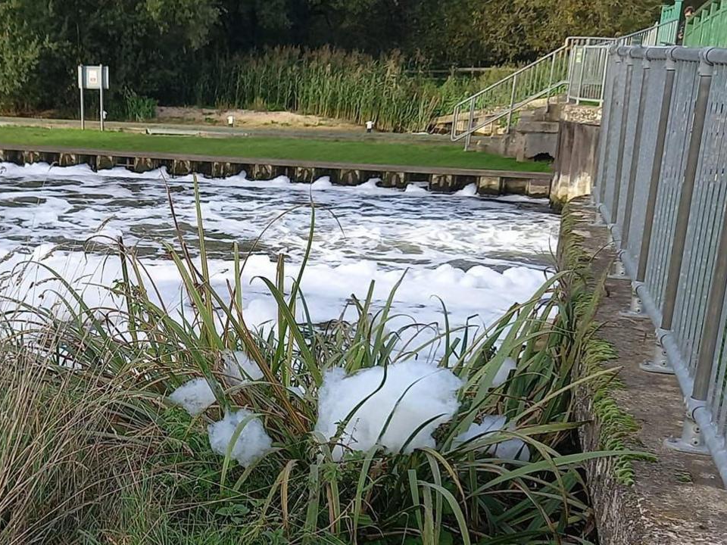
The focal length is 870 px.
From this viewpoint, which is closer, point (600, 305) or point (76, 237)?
point (600, 305)

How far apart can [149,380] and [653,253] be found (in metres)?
1.60

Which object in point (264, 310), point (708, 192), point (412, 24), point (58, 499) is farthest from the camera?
point (412, 24)

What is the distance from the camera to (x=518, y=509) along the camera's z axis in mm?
2411

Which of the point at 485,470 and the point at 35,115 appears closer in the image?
the point at 485,470

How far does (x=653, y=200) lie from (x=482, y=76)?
19228 millimetres

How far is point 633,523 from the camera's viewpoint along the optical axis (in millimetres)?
1586

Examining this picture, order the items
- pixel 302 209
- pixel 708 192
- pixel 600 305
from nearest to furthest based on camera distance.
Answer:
1. pixel 708 192
2. pixel 600 305
3. pixel 302 209

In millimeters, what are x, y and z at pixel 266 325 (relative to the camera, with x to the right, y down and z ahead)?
(-641, 349, 5731)

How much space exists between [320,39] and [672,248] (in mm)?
24377

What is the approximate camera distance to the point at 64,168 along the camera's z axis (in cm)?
1331

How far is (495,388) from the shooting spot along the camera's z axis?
103 inches

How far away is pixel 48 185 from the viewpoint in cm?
1247

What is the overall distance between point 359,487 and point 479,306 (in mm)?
5151

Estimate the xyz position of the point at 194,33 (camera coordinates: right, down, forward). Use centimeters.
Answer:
(-397, -560, 2020)

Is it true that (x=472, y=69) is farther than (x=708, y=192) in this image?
Yes

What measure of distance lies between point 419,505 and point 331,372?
1.80 feet

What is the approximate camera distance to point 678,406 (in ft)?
6.60

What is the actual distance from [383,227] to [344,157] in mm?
3502

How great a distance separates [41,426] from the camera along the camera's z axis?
2327mm

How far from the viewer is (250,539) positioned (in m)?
2.15

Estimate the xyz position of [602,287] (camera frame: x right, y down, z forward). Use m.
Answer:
(0.73, 0.05, 2.68)

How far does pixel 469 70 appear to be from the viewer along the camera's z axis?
2304cm
